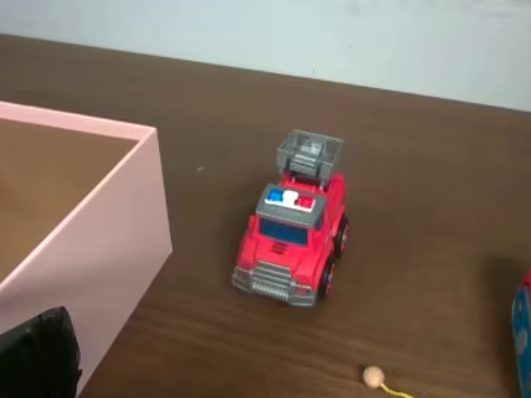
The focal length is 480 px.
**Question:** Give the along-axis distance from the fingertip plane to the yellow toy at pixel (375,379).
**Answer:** Roughly 12.1 cm

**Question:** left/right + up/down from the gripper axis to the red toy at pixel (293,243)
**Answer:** Left 1.0 cm, then down 10.1 cm

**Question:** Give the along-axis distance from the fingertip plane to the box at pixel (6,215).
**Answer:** Roughly 23.4 cm

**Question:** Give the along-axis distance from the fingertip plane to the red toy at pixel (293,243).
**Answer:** Roughly 17.9 cm

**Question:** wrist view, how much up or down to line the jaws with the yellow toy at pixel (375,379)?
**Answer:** Down 15.3 cm

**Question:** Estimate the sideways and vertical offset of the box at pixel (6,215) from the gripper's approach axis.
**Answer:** Left 22.8 cm, then down 11.5 cm

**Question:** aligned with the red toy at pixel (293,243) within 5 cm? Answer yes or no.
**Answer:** No

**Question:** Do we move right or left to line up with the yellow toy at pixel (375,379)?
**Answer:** Right

